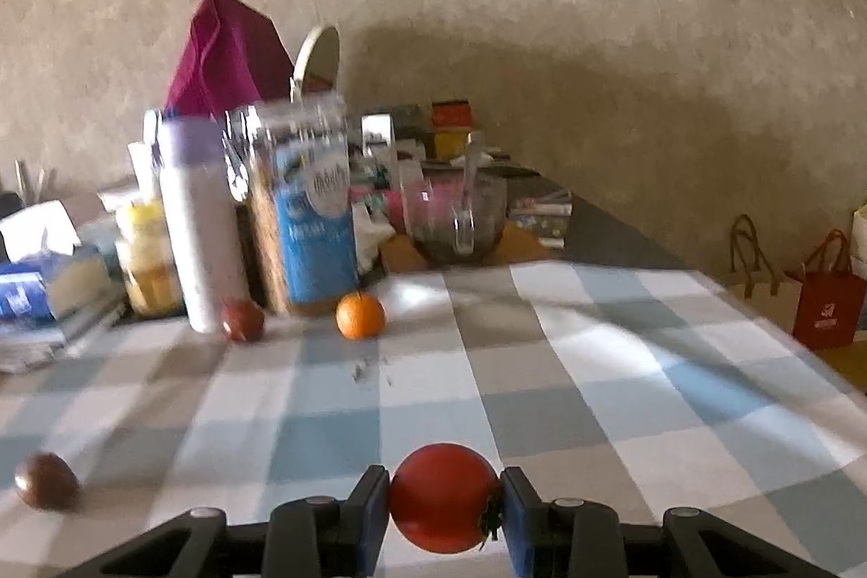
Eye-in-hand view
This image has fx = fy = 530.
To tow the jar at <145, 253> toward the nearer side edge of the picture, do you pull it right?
No
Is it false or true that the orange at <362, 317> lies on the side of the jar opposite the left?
True
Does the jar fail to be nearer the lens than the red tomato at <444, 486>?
Yes
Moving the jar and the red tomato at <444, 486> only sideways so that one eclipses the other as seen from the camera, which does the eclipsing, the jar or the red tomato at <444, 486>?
The red tomato
